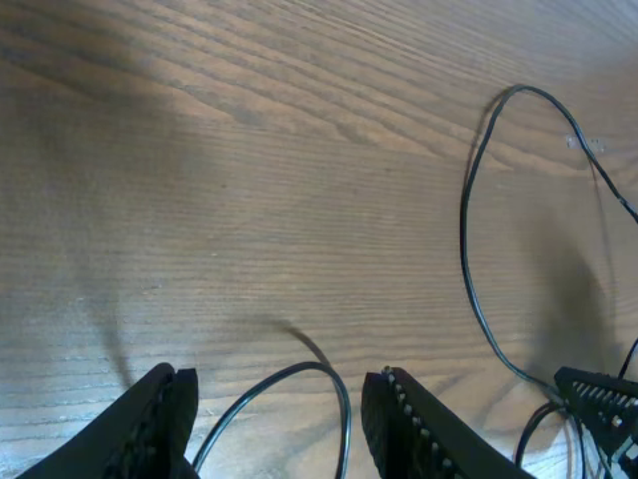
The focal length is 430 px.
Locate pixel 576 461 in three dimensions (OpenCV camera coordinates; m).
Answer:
(0.256, 0.222, 0.452)

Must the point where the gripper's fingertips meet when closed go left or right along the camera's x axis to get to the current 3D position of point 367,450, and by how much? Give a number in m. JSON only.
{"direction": "right", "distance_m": 0.019}

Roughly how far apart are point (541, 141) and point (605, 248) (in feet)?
0.520

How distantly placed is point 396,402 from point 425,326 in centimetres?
28.2

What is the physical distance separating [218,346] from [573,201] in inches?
16.54

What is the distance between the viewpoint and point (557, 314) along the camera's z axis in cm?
45.2

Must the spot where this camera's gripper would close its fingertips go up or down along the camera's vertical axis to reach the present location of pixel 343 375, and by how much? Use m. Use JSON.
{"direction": "down", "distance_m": 0.060}

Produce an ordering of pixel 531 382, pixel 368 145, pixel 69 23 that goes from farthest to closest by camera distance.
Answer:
1. pixel 531 382
2. pixel 368 145
3. pixel 69 23

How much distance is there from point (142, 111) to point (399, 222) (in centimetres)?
20.1

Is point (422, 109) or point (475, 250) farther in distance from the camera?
point (475, 250)

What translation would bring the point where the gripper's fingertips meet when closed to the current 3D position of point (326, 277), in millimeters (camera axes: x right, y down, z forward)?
(13, -8, 202)

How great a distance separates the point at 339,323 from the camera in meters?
0.300

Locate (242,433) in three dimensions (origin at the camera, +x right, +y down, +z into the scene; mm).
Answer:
(-46, 115, 254)

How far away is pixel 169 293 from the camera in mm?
236

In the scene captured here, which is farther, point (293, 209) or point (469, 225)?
point (469, 225)

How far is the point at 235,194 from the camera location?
26.4cm

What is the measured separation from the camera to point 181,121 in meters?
0.247

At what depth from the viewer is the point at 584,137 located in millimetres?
512

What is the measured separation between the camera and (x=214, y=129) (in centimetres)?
25.9

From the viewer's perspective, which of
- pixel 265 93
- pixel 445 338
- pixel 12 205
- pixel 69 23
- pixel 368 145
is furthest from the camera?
pixel 445 338

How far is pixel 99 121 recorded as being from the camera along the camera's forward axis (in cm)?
22.1

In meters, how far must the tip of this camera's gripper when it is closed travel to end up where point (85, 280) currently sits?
0.162

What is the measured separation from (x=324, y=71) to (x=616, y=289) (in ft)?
1.435

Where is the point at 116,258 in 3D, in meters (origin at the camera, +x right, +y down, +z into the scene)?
(-0.108, 0.010, 0.221)

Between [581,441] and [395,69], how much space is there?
0.411 m

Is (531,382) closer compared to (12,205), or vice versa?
(12,205)

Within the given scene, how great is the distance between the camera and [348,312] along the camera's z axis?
12.04 inches
